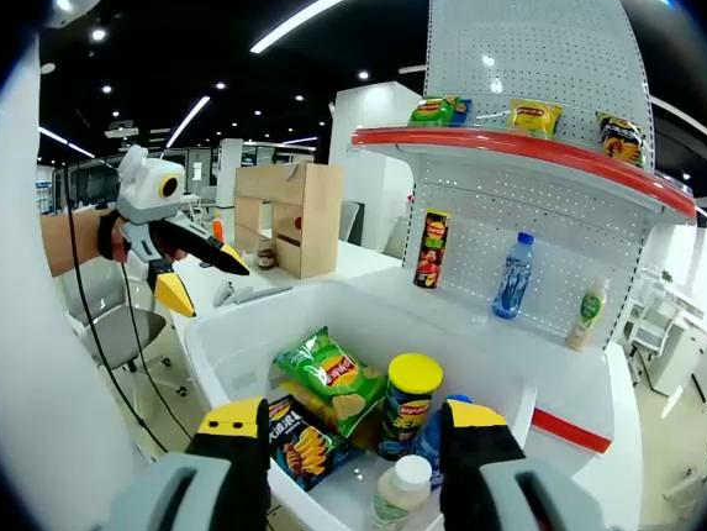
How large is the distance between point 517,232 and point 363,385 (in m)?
0.53

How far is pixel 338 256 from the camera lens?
143.0 cm

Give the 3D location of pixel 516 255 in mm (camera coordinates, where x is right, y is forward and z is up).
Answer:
(370, 510, 28)

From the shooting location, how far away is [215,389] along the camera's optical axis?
0.21 m

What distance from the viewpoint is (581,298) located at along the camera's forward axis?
1.495ft

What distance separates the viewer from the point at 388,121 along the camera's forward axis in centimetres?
287.2

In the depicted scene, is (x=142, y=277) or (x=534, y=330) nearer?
(x=142, y=277)

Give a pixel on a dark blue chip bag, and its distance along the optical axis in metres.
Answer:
(299,443), 0.320 metres

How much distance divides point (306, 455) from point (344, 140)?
3.66 meters

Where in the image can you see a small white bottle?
(587, 314)

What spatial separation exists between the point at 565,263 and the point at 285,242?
3.430ft

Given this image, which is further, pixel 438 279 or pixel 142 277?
pixel 438 279

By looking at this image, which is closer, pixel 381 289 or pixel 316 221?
pixel 381 289

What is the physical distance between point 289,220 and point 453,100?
0.79 meters

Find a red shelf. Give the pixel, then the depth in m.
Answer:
(533,147), 0.286 m

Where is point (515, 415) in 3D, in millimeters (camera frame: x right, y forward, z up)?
(177, 210, -163)

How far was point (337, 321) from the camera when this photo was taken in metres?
0.49

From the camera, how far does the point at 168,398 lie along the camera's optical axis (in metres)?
1.07

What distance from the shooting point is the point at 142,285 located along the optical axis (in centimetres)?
111.3

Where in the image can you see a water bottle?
(515,274)

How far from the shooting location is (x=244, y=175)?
1.34m

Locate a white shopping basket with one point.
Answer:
(231, 338)

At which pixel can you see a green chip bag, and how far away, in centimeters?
[330,369], 39.4 centimeters
